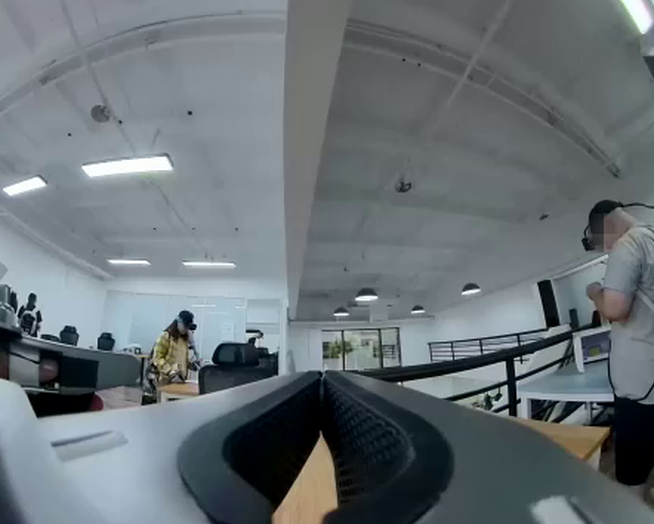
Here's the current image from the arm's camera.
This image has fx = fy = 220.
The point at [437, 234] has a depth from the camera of 16.5 feet.
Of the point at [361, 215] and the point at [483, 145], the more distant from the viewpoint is the point at [361, 215].
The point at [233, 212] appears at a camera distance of 14.1 feet.
